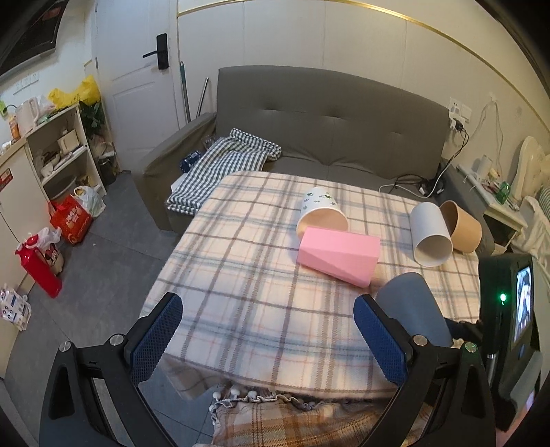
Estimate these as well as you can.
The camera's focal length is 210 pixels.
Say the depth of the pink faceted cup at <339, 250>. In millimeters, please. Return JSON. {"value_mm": 232}
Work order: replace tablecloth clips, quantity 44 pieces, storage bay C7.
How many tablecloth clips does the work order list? The work order lists 44 pieces.
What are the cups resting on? They are on a table covered with a checked cloth.
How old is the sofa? The photo doesn't show how old the sofa is, so I can't tell.
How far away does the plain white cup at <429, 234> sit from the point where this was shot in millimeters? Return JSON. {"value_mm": 245}
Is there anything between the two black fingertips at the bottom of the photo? No, the fingertips are wide apart and nothing is gripped between them.
